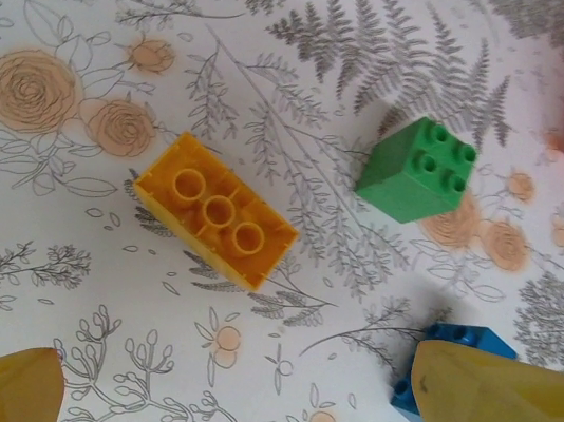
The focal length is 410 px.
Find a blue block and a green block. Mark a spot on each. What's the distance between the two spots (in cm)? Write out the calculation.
Blue block: pixel (486, 342), depth ≈ 17.7 cm
Green block: pixel (417, 169), depth ≈ 17.3 cm
Difference across the image ≈ 8.2 cm
Depth difference = 17.7 − 17.3 = 0.4 cm
Distance = √(difference across the image² + depth difference²) = √(8.2² + 0.4²) = 8.2 cm
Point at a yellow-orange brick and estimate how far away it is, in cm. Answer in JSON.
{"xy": [218, 211], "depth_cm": 17.1}
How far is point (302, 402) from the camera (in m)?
0.18
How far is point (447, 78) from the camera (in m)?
0.24
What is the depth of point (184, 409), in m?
0.17
